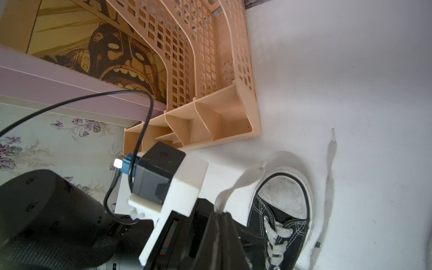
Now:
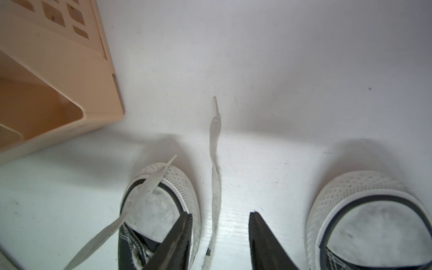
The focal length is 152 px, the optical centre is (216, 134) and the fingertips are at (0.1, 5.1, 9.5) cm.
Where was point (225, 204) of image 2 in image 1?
[337, 209]
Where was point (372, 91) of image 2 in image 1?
out of view
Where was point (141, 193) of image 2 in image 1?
[280, 181]
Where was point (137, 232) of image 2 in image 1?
[272, 206]
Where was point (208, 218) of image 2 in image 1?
[318, 217]
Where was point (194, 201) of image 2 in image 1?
[312, 198]
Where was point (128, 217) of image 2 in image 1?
[266, 196]
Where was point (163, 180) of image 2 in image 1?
[295, 175]
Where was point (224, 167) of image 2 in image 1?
[337, 180]
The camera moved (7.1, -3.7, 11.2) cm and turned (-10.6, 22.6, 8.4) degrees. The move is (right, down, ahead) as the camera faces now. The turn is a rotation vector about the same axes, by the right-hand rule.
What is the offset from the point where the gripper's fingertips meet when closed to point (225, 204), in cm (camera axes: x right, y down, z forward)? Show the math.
Same point in image 1: (337, 209)
Lens distortion: small
With the camera's turn undone = (337, 209) rotated by (10.6, -22.6, -8.4) degrees = (261, 156)
Disparity in y = 156 - 204 = -48 px
Pixels from centre = 156 - 134 = 22 px
Depth = (focal length * move down - pixels from centre * move ahead) / disparity = (152 * (-3.7) - 22 * 11.2) / (-48) = (-562.4 - 246.4) / (-48) = -808.8 / (-48) = 16.8 cm
Right of the camera ~ 1.0 cm
Down from the camera ~ 7.3 cm
From the fingertips = (right, down, depth) - fingertips = (1.0, 7.3, 16.8) - (0.1, 5.1, 9.5) = (0.9, 2.2, 7.3) cm
Would closing now pinch that exact spot? no
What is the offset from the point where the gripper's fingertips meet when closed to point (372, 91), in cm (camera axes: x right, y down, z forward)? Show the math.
Same point in image 1: out of view, so can't triangulate
Depth ~ 13.0 cm
Right of the camera ~ 13.4 cm
Down from the camera ~ -3.4 cm
From the fingertips = (right, down, depth) - fingertips = (13.4, -3.4, 13.0) - (0.1, 5.1, 9.5) = (13.3, -8.5, 3.5) cm
Would closing now pinch that exact spot? no
